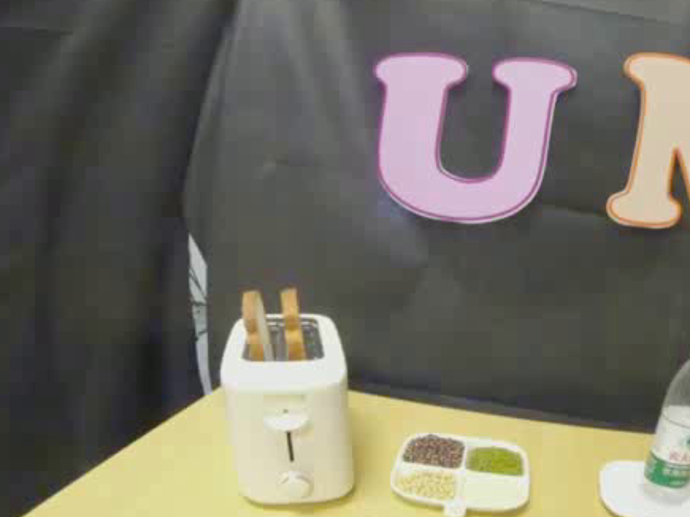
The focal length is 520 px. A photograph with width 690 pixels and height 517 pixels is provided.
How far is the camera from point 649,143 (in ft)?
2.207

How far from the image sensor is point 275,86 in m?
0.873

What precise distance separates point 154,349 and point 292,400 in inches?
22.54

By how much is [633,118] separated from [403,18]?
0.421 m

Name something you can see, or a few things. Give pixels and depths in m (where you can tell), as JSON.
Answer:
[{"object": "white toaster", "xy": [287, 419], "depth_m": 0.475}, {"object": "clear water bottle", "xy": [686, 422]}, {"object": "white coaster", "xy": [640, 503], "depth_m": 0.448}, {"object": "white divided dish", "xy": [460, 474], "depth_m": 0.523}]

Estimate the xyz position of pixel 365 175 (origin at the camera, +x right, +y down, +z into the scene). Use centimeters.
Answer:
(2.8, -15.6, 85.1)

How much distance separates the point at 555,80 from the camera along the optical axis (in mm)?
717

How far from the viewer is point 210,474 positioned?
1.867 feet

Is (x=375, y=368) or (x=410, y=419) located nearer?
(x=410, y=419)

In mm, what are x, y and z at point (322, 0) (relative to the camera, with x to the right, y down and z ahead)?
(-83, -525, 833)

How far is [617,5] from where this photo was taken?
66.1 centimetres

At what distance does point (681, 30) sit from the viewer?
62.6 cm

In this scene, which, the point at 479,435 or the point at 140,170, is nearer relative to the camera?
the point at 479,435

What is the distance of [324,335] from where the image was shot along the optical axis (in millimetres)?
603

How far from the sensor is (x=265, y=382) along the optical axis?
479mm

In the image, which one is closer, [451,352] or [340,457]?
[340,457]

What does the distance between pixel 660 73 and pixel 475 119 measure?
30.5 centimetres

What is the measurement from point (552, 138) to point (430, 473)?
57.4 cm
